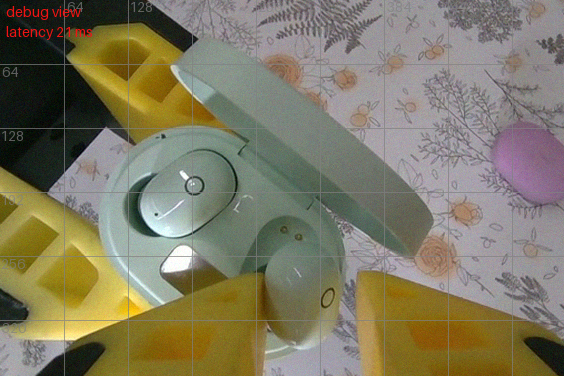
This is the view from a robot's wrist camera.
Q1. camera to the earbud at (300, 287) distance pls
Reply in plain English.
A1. 82 mm.

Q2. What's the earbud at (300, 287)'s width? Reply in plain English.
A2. That'd be about 15 mm.

